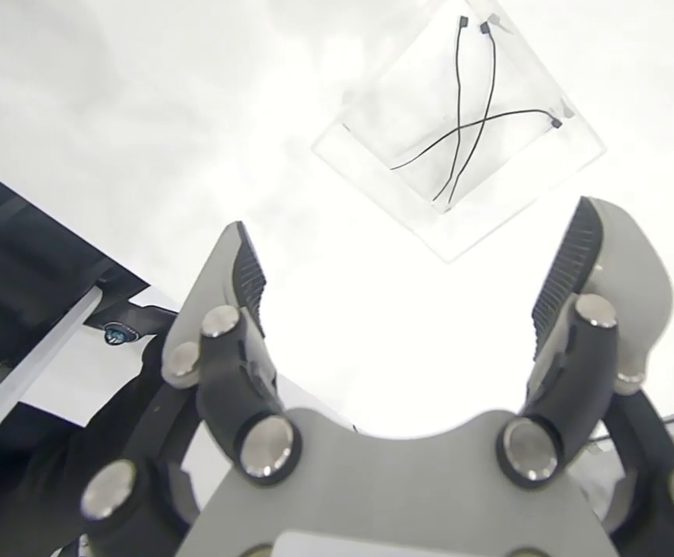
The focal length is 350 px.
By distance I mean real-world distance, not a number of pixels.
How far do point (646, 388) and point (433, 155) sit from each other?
0.959ft

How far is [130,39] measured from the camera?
0.170 meters

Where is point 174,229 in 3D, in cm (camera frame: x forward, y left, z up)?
(25.1, 10.3, 3.6)

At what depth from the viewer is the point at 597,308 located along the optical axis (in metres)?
0.066

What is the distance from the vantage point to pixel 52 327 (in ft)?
2.130

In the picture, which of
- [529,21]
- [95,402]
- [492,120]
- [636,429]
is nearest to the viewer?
[636,429]

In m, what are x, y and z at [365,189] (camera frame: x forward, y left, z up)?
(0.204, -0.018, 0.055)

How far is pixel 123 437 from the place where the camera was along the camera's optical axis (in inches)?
35.65

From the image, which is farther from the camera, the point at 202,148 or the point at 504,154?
the point at 202,148

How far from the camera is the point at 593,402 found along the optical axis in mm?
61

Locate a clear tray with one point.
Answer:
(375, 130)

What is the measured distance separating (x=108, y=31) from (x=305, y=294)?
188 mm

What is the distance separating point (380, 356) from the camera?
31.2 centimetres

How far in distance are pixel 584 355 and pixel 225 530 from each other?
6.7 cm

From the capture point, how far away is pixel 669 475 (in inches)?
2.41

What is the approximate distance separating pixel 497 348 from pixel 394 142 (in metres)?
0.194

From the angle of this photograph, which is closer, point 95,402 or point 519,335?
point 519,335

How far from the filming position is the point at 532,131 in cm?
15.8
